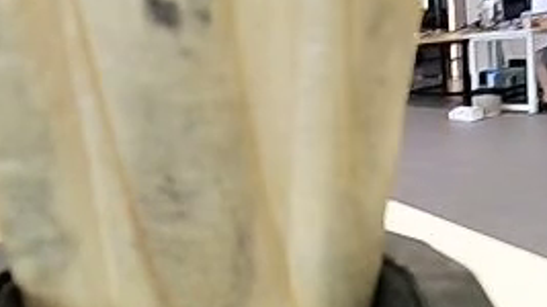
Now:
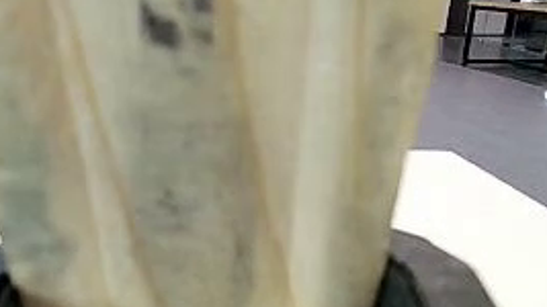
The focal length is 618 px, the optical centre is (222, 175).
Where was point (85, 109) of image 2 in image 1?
moved
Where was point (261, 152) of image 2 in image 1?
moved
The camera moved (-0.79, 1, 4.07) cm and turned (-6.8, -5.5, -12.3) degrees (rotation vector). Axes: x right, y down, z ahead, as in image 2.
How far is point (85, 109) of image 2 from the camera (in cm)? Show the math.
Same point in image 1: it moved, so can't triangulate
Depth ≈ 6.3 cm
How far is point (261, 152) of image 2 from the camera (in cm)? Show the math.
Same point in image 1: it moved, so can't triangulate
Depth ≈ 6.4 cm
